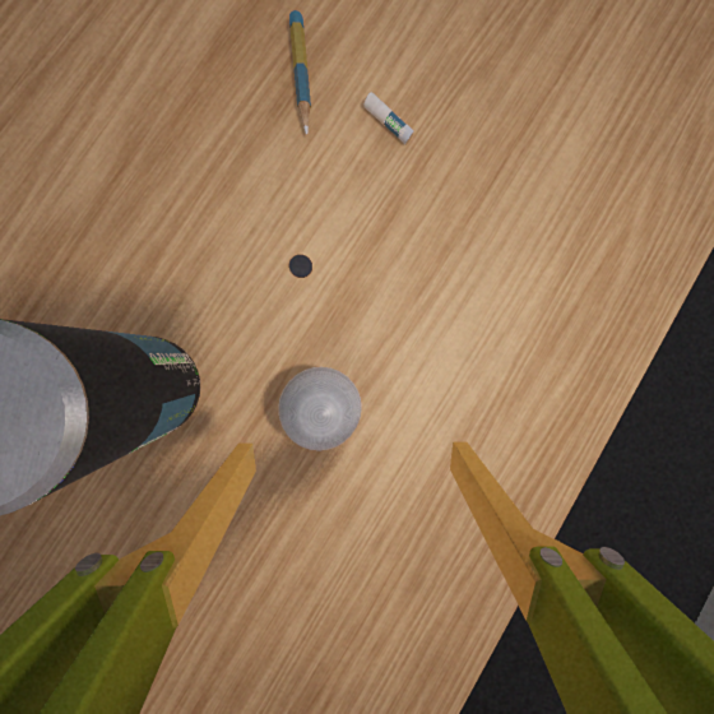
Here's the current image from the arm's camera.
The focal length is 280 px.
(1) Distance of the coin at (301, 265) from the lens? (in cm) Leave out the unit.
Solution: 21.8
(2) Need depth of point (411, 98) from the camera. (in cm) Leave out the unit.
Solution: 23.1
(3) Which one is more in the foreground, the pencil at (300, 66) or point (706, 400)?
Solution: pencil at (300, 66)
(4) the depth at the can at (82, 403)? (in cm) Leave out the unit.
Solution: 10.5
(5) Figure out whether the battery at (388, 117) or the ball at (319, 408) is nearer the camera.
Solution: ball
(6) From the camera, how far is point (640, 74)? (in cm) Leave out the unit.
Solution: 25.9
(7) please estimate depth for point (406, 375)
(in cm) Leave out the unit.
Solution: 23.2
